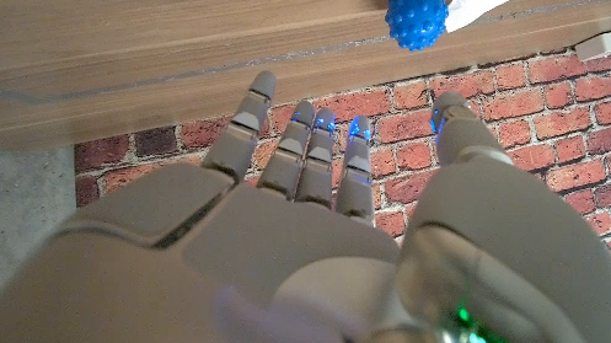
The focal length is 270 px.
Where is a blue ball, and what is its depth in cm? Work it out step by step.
Pixel: (418, 14)
Opposite edges: (387, 23), (447, 6)
Size in pixels = √((447 - 387)² + (23 - 6)²) = 62 px
True size ≈ 5.6 cm
Depth = focal length × true size / size in pixels = 270 × 5.6 / 62 = 24.4 cm
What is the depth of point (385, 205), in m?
0.643
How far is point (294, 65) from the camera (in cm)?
39.9
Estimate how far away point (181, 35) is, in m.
0.251
